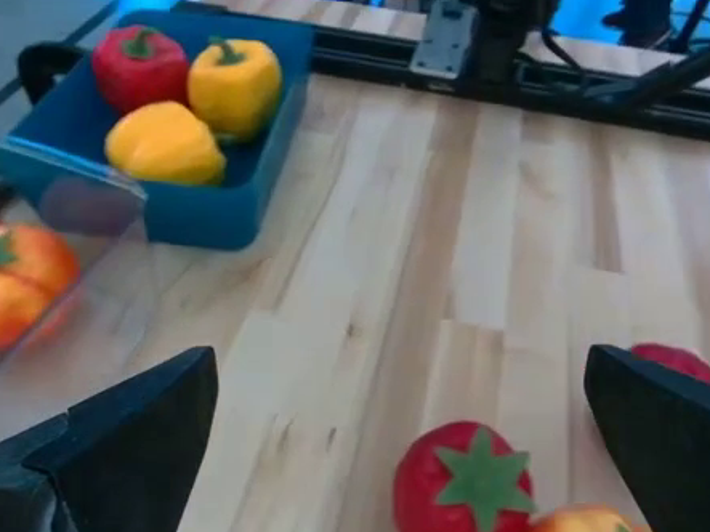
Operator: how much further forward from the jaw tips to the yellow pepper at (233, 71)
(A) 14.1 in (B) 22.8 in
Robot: A
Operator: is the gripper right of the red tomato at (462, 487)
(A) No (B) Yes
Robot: A
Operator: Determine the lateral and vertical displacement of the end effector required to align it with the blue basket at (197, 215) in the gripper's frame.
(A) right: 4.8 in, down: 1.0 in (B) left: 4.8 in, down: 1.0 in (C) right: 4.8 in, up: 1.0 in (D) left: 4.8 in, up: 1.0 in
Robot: B
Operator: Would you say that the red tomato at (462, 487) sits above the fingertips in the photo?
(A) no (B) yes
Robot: A
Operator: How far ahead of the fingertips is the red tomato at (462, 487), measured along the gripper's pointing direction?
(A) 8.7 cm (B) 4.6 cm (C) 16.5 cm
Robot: A
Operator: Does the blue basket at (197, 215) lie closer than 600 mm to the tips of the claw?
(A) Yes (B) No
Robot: A
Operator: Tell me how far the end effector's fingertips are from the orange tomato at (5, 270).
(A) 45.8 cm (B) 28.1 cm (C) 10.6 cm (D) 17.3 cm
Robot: B
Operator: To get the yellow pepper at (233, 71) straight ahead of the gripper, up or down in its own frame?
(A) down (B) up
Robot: B
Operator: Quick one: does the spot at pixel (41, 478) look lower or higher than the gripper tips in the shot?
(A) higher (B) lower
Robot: B
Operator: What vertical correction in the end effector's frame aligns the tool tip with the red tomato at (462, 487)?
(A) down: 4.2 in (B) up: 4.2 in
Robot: A
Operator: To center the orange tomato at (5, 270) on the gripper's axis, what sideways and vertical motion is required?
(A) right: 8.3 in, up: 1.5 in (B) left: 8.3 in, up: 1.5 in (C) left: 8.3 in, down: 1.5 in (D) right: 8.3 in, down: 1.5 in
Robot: C
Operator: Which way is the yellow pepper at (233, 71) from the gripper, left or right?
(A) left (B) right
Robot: A
